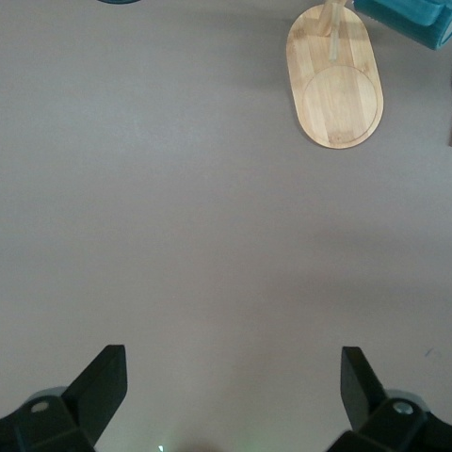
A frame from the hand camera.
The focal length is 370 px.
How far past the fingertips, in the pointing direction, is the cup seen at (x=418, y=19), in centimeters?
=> 18.4cm forward.
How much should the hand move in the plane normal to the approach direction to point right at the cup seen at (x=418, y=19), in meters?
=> It's 0.157m to the right and 0.238m up.
